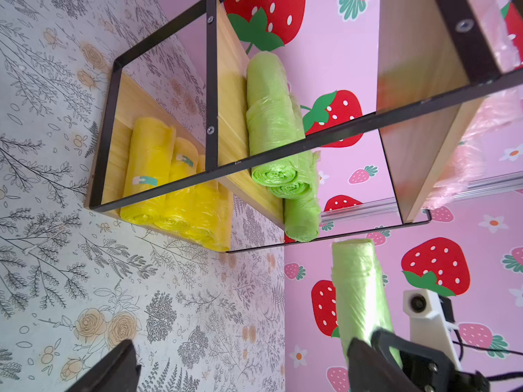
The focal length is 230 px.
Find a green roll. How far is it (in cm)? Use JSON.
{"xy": [362, 308], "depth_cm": 22.9}
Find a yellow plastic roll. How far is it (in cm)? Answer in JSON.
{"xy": [152, 142], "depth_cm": 29.4}
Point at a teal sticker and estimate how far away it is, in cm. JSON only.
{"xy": [140, 179], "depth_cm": 27.4}
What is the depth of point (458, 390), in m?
0.208
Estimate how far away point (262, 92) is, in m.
0.242
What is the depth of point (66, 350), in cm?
22.0
